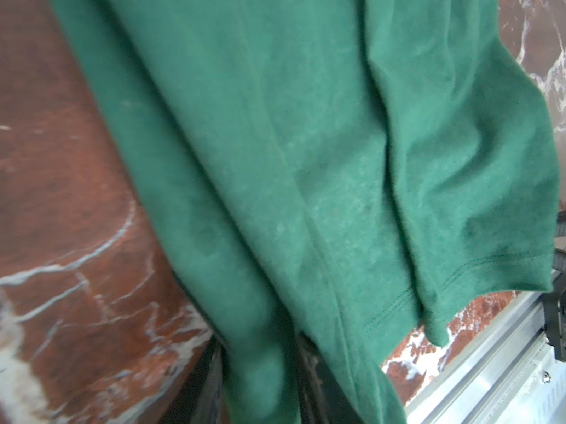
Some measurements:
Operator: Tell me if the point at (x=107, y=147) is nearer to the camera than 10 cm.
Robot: Yes
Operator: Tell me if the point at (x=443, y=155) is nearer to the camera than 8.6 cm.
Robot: No
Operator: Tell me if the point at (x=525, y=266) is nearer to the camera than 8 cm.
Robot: No
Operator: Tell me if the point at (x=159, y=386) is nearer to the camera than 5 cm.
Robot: No
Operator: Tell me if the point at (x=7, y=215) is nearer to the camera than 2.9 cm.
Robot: No
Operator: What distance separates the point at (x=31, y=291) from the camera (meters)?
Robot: About 0.065 m
